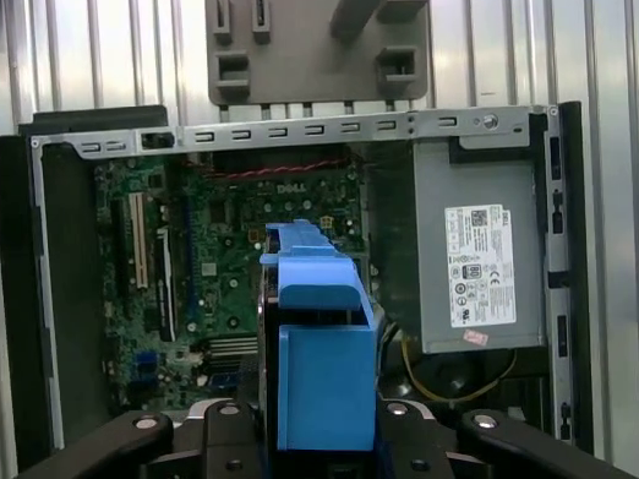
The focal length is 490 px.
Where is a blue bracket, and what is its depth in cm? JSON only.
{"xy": [326, 359], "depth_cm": 10.5}
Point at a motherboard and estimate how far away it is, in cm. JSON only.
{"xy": [181, 222], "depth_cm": 41.7}
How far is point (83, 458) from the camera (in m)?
0.09
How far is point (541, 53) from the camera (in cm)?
47.0
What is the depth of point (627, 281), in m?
0.48
